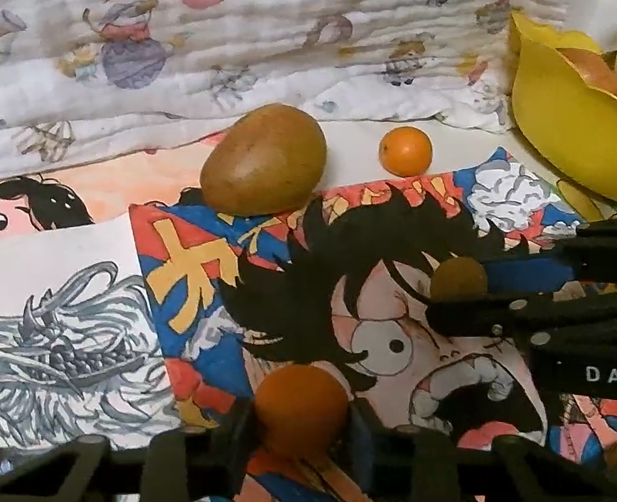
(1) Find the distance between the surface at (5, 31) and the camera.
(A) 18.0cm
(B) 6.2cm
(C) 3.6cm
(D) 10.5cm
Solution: A
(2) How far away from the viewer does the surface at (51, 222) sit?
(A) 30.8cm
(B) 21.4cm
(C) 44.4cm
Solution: B
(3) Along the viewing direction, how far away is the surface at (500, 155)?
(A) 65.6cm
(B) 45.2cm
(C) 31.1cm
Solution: C
